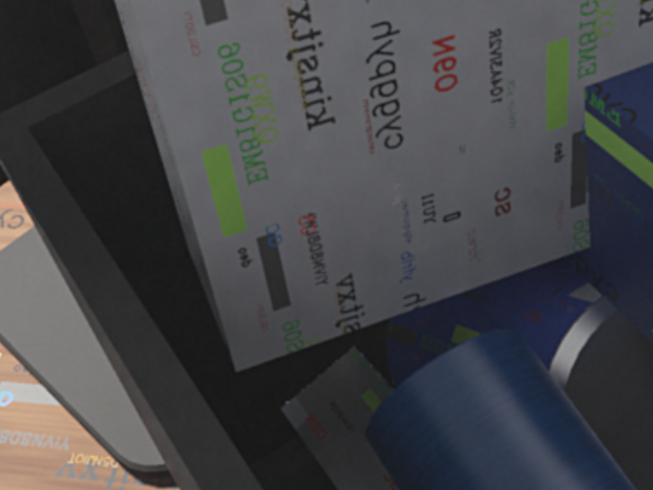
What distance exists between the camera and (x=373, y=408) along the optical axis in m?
0.38

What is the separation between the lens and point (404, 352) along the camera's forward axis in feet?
1.31

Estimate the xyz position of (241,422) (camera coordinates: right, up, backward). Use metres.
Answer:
(-0.035, -0.072, -0.451)

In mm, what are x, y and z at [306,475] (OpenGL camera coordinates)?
(-8, -98, -469)

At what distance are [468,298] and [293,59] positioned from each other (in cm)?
15.3

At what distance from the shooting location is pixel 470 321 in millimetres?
365

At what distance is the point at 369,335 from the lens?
1.513 ft

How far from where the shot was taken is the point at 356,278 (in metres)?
0.29

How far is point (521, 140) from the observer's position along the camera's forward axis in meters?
0.28

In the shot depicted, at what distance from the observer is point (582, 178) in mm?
299

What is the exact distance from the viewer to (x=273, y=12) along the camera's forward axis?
0.23 m

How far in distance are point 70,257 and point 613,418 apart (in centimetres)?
16.5

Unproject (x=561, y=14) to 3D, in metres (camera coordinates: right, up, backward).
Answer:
(0.056, 0.055, -0.261)

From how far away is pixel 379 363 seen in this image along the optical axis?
1.573 feet
